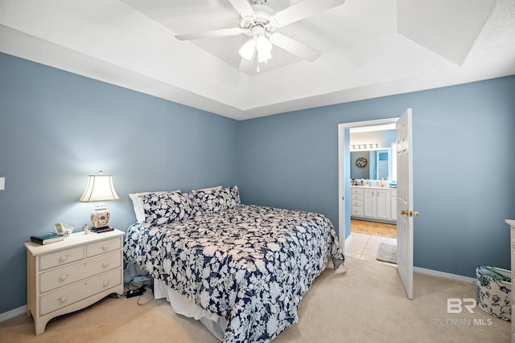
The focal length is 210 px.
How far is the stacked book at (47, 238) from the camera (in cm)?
194.2
